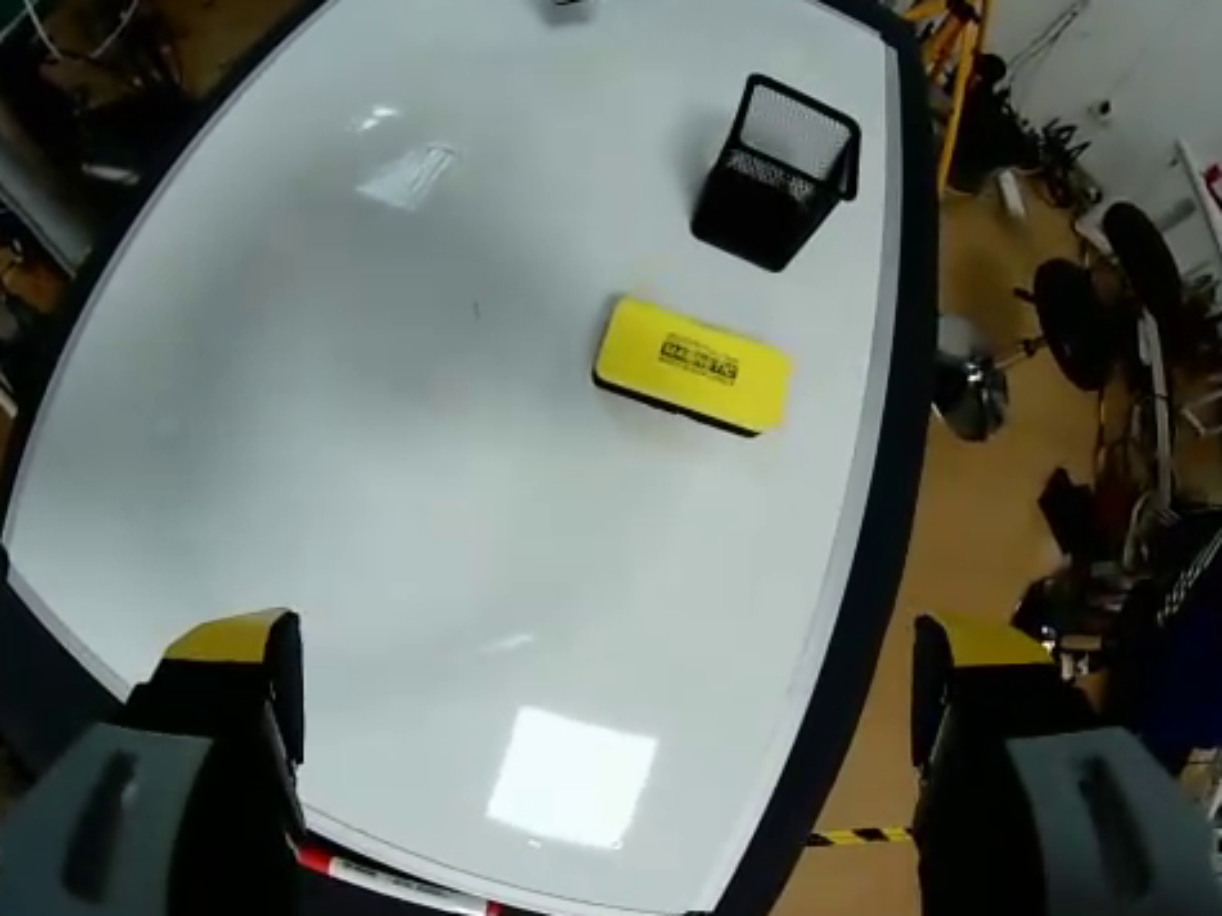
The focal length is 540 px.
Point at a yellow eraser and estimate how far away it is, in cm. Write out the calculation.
Pixel: (665, 361)
Endpoints: (603, 338), (782, 401)
Span in the image = sqrt((782 - 603)**2 + (401 - 338)**2) = 190 px
Actual span ~ 10.9 cm
Depth = focal length * actual span / span in the image = 540 * 10.9 / 190 = 31.0 cm
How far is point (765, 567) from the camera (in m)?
0.298
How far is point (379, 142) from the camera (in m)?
0.348
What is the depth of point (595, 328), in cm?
32.8
